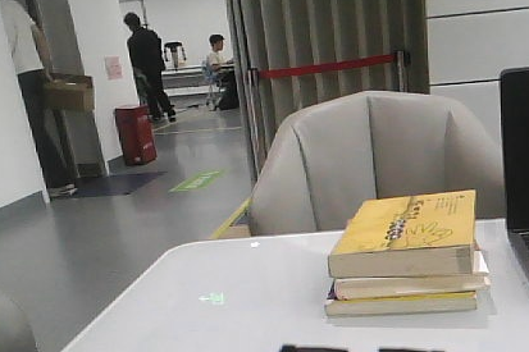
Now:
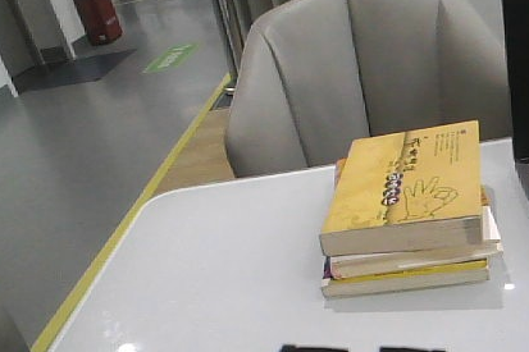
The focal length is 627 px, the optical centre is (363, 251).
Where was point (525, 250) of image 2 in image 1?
[512, 291]
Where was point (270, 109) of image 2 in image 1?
[291, 190]
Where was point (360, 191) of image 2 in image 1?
[367, 230]
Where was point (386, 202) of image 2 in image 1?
[389, 237]
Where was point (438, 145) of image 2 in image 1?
[439, 204]
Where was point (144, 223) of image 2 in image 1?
[166, 263]
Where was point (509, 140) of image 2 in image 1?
[503, 219]
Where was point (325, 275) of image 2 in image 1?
[330, 297]
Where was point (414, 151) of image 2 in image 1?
[417, 208]
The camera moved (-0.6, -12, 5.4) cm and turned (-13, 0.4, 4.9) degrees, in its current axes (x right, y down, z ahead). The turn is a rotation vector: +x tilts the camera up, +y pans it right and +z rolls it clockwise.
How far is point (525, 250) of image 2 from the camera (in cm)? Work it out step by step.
Match in image 1: (512, 291)
Lens distortion: small
Without the rotation = (512, 291) rotated by (13, -0.4, -4.9) degrees = (506, 135)
Disparity in y = 135 - 250 = -115 px
Pixels from centre = 135 - 251 = -116 px
Depth = (focal length * move down - pixels from centre * move ahead) / disparity = (627 * (-12) - (-116) * 5.4) / (-115) = (-7524 - (-626.4)) / (-115) = -6897.6 / (-115) = 60.0 cm
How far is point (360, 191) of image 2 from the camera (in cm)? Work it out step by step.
Match in image 1: (367, 230)
Lens distortion: small
Without the rotation = (367, 230) rotated by (13, -0.4, -4.9) degrees = (355, 84)
Disparity in y = 84 - 191 = -107 px
Pixels from centre = 84 - 251 = -167 px
Depth = (focal length * move down - pixels from centre * move ahead) / disparity = (627 * (-12) - (-167) * 5.4) / (-107) = (-7524 - (-901.8)) / (-107) = -6622.2 / (-107) = 61.9 cm
